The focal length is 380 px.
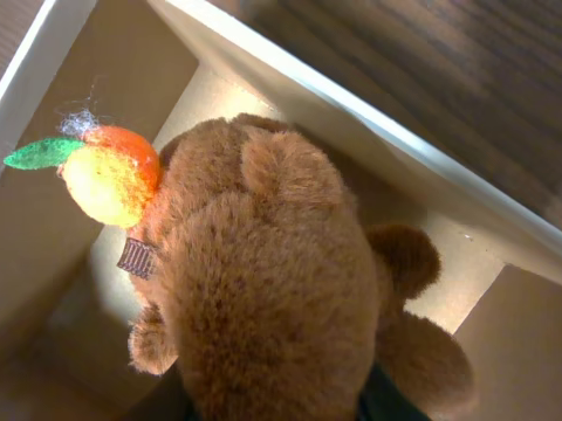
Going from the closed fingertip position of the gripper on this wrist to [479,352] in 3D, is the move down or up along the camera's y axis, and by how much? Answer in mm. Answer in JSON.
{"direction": "down", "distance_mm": 27}

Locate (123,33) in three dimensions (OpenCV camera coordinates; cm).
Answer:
(-4.8, -5.4, 11.3)

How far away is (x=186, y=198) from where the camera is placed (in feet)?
0.25

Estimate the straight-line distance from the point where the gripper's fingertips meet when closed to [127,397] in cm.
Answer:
15.3

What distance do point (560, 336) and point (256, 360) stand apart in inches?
4.75

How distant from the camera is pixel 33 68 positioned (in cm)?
9.3

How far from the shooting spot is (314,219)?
0.235 feet

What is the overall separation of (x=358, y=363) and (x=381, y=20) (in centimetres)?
16.6

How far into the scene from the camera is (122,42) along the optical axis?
0.12m

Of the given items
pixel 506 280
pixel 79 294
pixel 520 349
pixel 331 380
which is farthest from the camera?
pixel 79 294

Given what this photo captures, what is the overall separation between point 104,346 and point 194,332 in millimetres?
169

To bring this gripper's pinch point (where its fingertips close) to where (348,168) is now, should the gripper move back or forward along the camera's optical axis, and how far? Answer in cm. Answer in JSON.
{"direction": "forward", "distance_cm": 8.9}

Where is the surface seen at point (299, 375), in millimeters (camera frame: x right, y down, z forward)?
(3, 27, 61)

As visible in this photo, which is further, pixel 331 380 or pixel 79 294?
pixel 79 294

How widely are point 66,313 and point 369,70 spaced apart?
0.661ft

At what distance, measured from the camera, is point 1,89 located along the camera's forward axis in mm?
92

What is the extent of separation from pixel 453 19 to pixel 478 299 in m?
0.14

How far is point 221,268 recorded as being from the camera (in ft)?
0.22

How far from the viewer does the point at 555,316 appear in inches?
5.31

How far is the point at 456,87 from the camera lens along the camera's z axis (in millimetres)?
182

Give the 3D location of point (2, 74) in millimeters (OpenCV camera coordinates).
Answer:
(-144, -71, 192)

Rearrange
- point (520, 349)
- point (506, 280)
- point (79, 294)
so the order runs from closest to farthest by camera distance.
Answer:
point (520, 349) → point (506, 280) → point (79, 294)

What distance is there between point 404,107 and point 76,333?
20.7 centimetres

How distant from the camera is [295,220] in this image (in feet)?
0.23

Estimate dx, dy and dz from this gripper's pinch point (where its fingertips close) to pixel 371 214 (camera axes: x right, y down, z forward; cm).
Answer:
(4.6, -3.2, 9.3)

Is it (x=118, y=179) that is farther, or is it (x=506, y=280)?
(x=506, y=280)

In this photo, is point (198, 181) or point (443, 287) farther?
point (443, 287)
